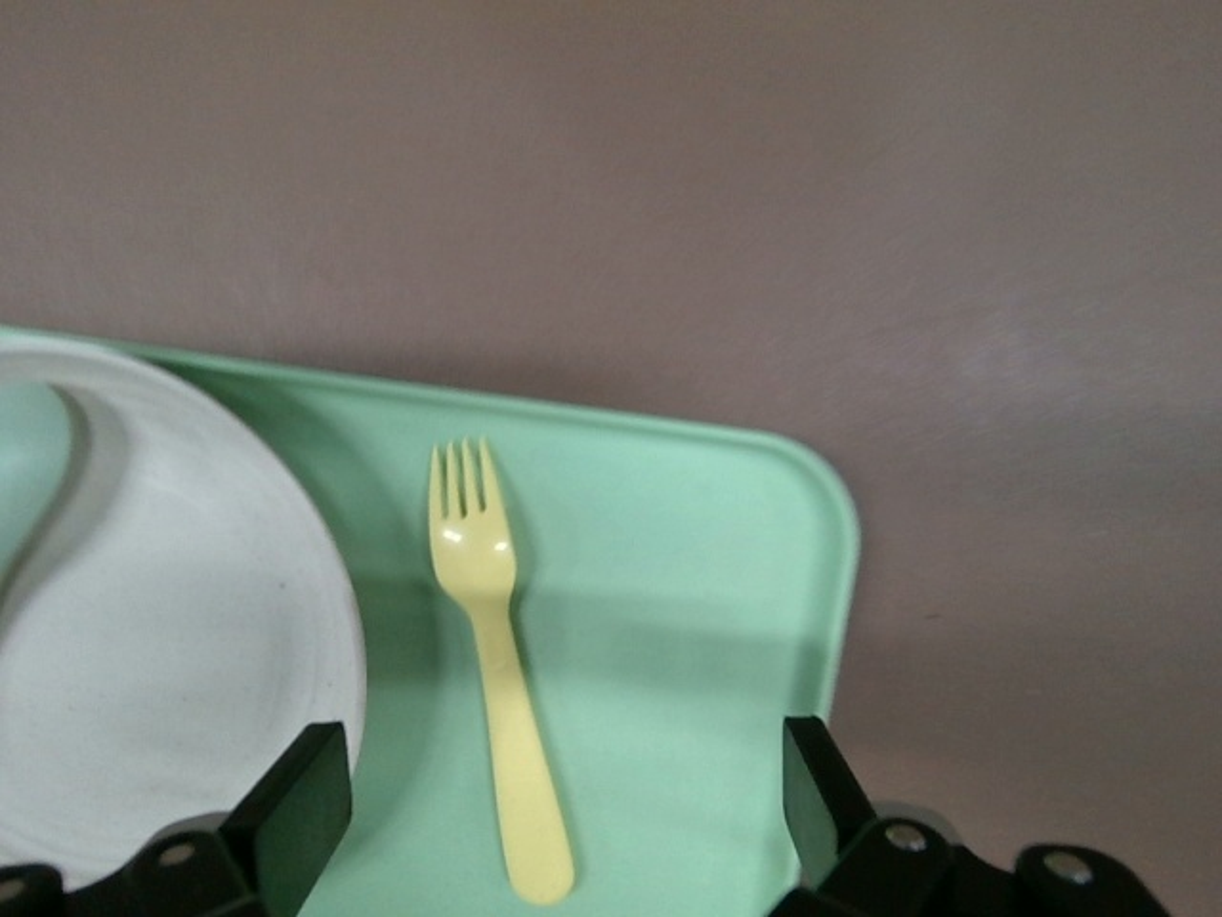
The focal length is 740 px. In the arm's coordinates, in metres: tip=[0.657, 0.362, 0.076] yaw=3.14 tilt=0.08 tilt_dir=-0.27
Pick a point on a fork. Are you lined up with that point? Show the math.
Fork: at (468, 526)
Where the gripper would land: (599, 623)
Gap right in the picture ≈ -0.040 m
Gap up in the picture ≈ 0.033 m
Picture right, in the arm's axes = (cos(yaw), sin(yaw)) = (cos(3.14), sin(3.14)) = (-1.000, 0.002)
Picture up, in the arm's axes = (-sin(yaw), cos(yaw)) = (-0.002, -1.000)
Move = gap right × picture right + gap up × picture up = -0.040 × (-1.000, 0.002) + 0.033 × (-0.002, -1.000) = (0.040, -0.033) m
Target = tip + move = (0.657, 0.362) + (0.040, -0.033) = (0.697, 0.329) m
Length of the move = √(0.040² + (-0.033)²) = 0.052 m
Lined up (within 0.02 m)? 0.052 ≥ 0.02, so no
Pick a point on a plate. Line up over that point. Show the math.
Plate: at (180, 621)
Where the gripper would land: (599, 623)
Gap right in the picture ≈ -0.141 m
Gap up in the picture ≈ 0.001 m
Picture right, in the arm's axes = (cos(yaw), sin(yaw)) = (cos(3.14), sin(3.14)) = (-1.000, 0.002)
Picture up, in the arm's axes = (-sin(yaw), cos(yaw)) = (-0.002, -1.000)
Move = gap right × picture right + gap up × picture up = -0.141 × (-1.000, 0.002) + 0.001 × (-0.002, -1.000) = (0.141, -0.001) m
Target = tip + move = (0.657, 0.362) + (0.141, -0.001) = (0.798, 0.361) m
Length of the move = √(0.141² + (-0.001)²) = 0.141 m
Lined up before the move (within 0.02 m)? 0.141 ≥ 0.02, so no
